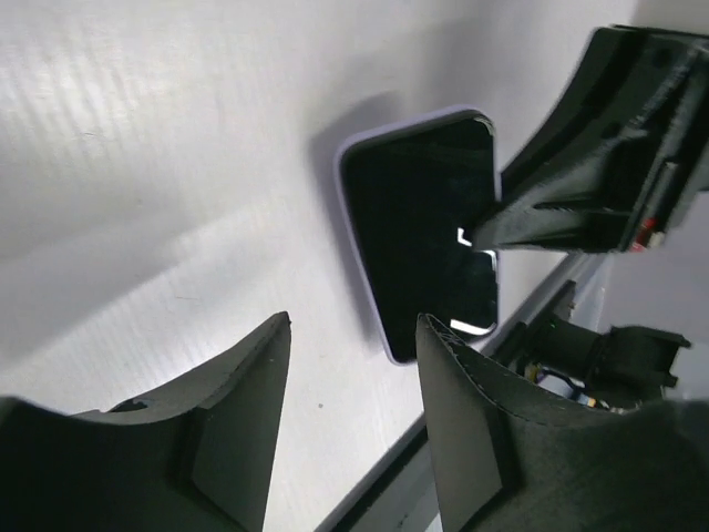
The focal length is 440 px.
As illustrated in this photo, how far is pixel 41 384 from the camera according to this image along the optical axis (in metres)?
0.14

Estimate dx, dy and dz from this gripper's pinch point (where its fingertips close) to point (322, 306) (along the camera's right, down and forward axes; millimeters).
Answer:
(-16, 0, 78)

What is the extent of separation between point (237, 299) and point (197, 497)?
12.3 cm

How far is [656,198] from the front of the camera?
207 mm

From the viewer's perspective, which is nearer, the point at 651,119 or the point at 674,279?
the point at 651,119

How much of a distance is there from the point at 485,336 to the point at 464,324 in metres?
0.02

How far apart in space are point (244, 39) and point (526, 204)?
5.62 inches

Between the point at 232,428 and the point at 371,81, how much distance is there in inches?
6.81

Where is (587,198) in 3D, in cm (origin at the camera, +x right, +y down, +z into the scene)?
(11.6, -3.7, 21.7)

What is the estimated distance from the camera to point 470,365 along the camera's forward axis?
0.319 ft

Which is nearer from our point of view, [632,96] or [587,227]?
[632,96]

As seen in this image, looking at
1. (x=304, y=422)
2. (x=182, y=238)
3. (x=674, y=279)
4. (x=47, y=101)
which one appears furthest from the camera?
(x=674, y=279)

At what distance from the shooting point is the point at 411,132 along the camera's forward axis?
185 millimetres

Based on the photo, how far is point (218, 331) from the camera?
0.600ft

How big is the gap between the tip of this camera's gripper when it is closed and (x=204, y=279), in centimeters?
6.3

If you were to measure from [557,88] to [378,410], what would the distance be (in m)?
0.30

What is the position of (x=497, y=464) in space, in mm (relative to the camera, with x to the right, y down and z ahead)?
(21, 29, 65)

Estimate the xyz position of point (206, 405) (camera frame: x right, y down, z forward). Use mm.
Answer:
(-26, 23, 74)

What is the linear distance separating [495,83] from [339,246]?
16.5cm

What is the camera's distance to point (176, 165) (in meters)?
0.15

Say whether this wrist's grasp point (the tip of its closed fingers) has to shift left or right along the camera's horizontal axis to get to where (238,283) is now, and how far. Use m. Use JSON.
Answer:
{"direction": "left", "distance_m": 0.048}

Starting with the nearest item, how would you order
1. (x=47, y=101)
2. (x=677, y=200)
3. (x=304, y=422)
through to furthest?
(x=47, y=101), (x=677, y=200), (x=304, y=422)

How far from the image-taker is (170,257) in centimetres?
15.7

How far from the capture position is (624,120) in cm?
19.0

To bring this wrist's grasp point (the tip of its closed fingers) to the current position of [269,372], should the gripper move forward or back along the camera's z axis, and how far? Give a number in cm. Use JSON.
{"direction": "back", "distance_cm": 3.2}

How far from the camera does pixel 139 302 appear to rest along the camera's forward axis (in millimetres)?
153

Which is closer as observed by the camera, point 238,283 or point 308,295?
point 238,283
